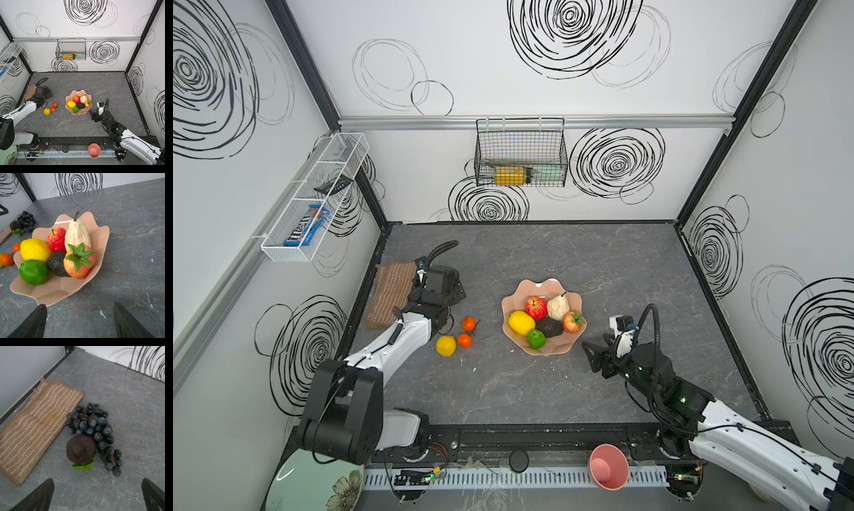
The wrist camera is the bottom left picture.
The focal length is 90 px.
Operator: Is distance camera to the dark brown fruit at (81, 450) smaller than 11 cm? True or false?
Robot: false
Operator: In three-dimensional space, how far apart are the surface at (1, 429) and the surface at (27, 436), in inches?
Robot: Around 2.4 in, point to point.
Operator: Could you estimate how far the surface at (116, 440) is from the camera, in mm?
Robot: Depth: 224 mm.
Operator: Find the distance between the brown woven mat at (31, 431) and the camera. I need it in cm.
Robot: The camera is 24.0 cm from the brown woven mat at (31, 431).
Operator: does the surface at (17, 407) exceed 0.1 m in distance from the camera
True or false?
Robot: true
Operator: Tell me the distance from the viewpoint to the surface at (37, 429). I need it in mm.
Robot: Somewhere near 240 mm.
